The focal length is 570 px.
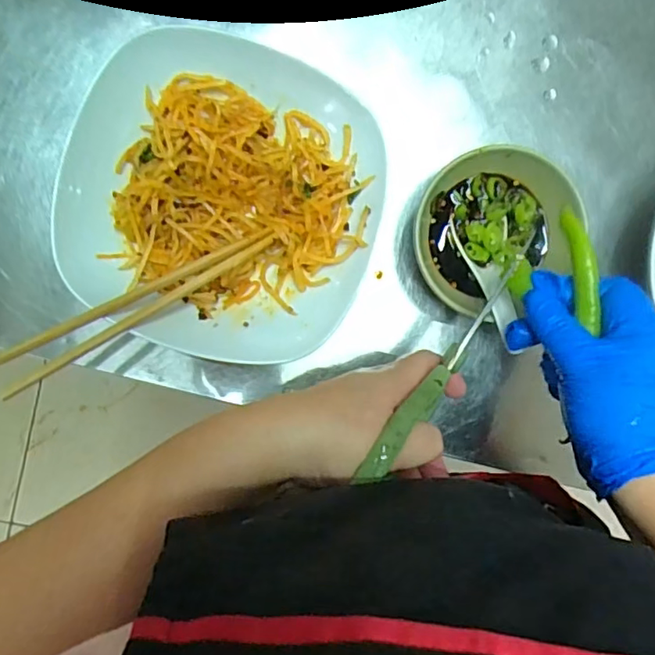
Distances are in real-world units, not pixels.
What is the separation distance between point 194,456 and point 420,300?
225 mm

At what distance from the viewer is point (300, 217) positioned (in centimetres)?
38.1

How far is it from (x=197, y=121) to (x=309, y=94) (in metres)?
0.07

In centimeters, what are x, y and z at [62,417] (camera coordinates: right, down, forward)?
(-55.0, 18.7, 117.5)

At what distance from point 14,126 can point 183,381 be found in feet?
0.69

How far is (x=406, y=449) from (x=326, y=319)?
0.12 metres

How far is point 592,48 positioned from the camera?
425mm

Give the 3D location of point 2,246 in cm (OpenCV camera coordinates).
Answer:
(-22.5, -5.6, 39.3)

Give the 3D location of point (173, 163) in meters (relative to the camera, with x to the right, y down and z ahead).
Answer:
(-0.100, -0.107, 0.369)

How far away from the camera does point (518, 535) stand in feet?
0.73

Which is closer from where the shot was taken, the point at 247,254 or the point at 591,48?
the point at 247,254

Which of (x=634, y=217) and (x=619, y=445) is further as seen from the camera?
(x=634, y=217)

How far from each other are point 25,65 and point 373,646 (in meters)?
0.41

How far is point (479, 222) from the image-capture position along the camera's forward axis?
0.40 metres

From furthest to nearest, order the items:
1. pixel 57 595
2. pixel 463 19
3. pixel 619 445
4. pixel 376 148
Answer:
pixel 463 19 > pixel 376 148 > pixel 619 445 > pixel 57 595

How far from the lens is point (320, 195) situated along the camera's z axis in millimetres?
377

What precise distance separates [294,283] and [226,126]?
11.4cm

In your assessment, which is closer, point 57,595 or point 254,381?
point 57,595

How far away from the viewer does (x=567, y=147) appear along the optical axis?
43.0 centimetres

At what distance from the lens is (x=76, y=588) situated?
23.3 centimetres

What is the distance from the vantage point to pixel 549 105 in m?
0.43

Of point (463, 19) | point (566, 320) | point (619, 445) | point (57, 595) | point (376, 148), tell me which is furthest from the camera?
point (463, 19)

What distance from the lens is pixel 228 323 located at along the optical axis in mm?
385
